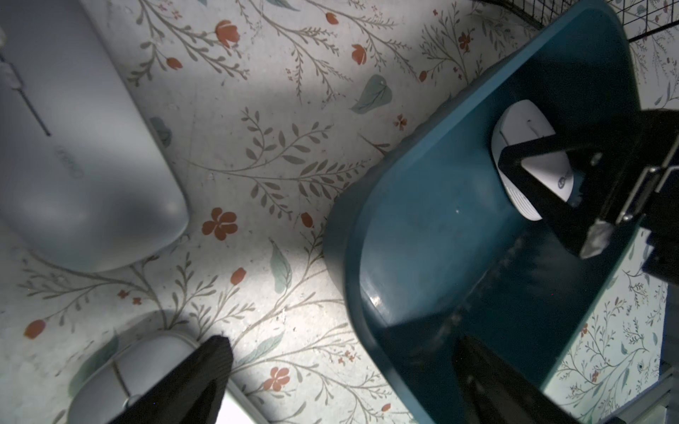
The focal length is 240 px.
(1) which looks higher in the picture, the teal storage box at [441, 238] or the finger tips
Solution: the teal storage box at [441, 238]
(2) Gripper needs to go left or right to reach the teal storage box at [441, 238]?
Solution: right
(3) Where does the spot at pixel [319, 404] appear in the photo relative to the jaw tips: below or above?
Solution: below
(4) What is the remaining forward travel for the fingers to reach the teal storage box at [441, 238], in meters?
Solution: 0.091 meters
